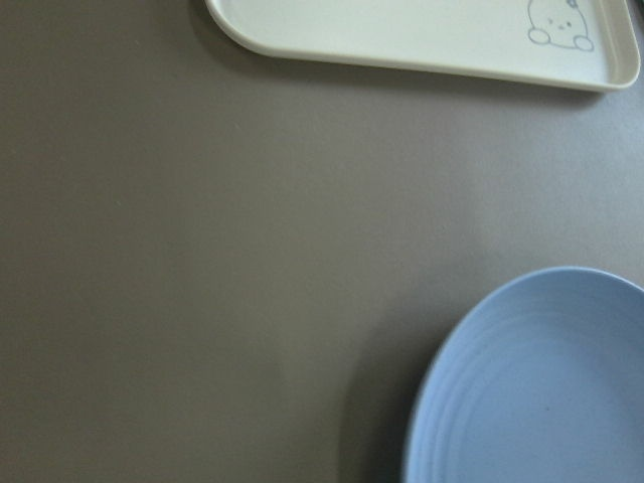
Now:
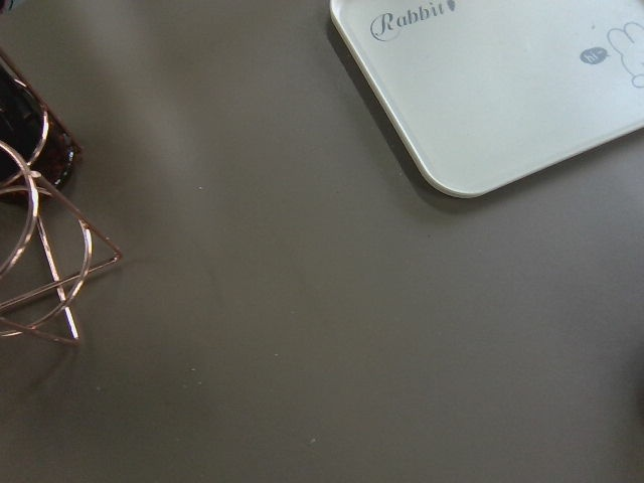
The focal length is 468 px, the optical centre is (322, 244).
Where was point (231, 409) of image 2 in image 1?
out of view
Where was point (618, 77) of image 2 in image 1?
[515, 20]
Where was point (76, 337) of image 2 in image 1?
out of view
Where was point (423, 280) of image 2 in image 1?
[133, 125]
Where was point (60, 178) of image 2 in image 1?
out of view
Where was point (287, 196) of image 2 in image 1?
out of view
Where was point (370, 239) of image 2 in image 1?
[85, 42]
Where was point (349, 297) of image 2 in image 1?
[4, 99]
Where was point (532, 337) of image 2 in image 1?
[249, 258]
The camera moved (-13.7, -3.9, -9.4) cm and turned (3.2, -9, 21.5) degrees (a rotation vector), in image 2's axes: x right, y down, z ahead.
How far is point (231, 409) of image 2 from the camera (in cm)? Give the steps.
Match in image 1: out of view, so can't triangulate
Depth by eye ≈ 29.4 cm
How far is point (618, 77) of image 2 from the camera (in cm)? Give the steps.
Match in image 1: (515, 20)
Lens distortion: small
With the camera's turn undone = (515, 20) rotated by (-3.2, 9, -21.5) degrees = (501, -33)
Disparity in x = 501 − 618 = -117 px
Pixels from centre = 501 − 322 = 179 px
Depth = (focal length × move right − pixels from centre × move ahead) / disparity = (468 × (-13.7) − 179 × (-9.4)) / (-117) = (-6411.6 − (-1682.6)) / (-117) = -4729 / (-117) = 40.4 cm
